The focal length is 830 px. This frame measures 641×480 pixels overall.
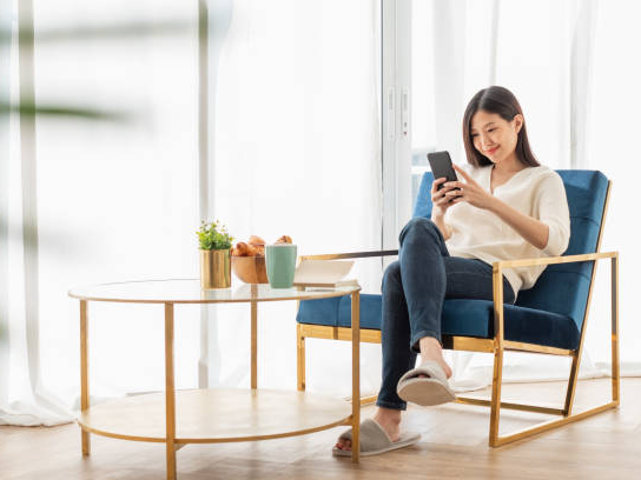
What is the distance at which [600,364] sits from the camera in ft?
11.2

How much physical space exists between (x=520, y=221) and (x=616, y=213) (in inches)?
53.4

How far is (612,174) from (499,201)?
1.38 m

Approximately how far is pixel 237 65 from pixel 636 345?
2.01m

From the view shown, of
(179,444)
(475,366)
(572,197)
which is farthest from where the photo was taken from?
(475,366)

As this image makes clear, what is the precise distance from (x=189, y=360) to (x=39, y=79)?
1.07 metres

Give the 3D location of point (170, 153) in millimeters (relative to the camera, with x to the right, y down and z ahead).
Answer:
(-520, -300, 2870)

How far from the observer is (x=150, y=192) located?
111 inches

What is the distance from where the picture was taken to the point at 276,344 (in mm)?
3095

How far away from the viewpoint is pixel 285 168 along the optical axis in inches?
123

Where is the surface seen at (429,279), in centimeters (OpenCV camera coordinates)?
(28, 10, 212)

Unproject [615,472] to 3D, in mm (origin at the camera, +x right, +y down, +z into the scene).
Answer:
(696, 549, 1947)

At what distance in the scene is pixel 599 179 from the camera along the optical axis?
2.63 meters

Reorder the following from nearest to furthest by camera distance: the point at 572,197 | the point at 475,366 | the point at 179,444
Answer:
1. the point at 179,444
2. the point at 572,197
3. the point at 475,366

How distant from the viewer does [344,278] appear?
6.93 feet

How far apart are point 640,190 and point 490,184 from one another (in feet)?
3.76

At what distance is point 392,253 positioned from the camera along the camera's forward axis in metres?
2.82

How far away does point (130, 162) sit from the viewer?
9.19ft

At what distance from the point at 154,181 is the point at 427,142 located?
129 cm

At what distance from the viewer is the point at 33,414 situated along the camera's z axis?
102 inches

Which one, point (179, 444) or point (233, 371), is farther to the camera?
point (233, 371)

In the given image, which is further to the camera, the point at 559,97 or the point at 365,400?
the point at 559,97

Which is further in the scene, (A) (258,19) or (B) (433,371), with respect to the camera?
(A) (258,19)
